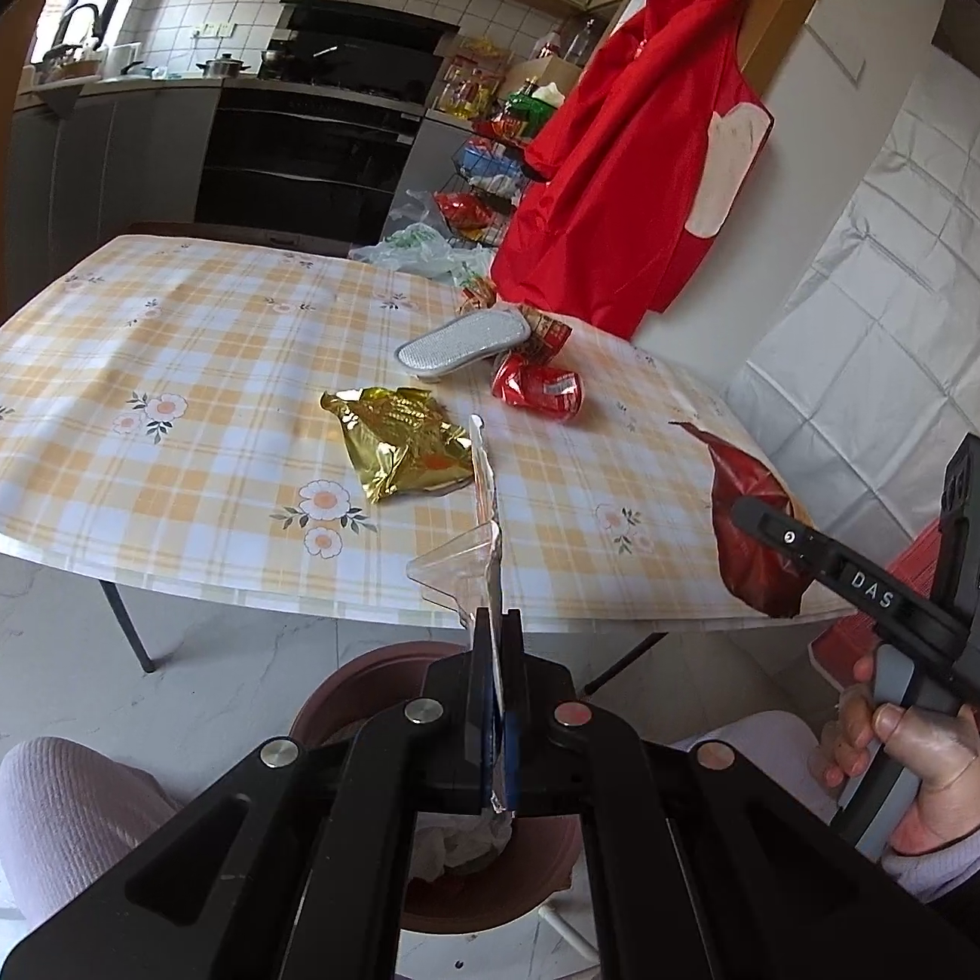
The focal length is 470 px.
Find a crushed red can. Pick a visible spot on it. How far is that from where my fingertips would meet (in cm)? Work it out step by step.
Where the fingertips would meet: pixel (493, 621), depth: about 13.1 cm
Crushed red can: pixel (540, 385), depth: about 51.0 cm
Forward = object depth - fingertip depth = 51.0 - 13.1 = 37.9 cm
Right of the fingertips: about 5.1 cm
Down from the fingertips: about -16.4 cm
Distance = sqrt(forward^2 + right^2 + down^2) = sqrt(37.9^2 + 5.1^2 + (-16.4)^2) = 41.6 cm
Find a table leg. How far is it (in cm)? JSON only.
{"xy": [129, 626], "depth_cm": 47.3}
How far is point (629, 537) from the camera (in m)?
0.439
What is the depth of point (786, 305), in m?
0.815
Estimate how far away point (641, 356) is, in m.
0.832
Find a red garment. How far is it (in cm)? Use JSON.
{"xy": [619, 166], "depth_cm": 58.4}
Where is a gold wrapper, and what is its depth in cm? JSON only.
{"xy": [404, 445], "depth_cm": 36.7}
